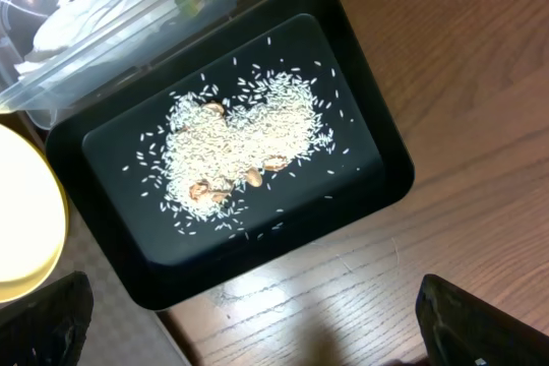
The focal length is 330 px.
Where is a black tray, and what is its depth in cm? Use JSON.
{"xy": [170, 264], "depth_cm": 33.3}
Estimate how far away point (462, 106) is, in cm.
29.2
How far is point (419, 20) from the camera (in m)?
0.281
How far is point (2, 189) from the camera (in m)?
0.324
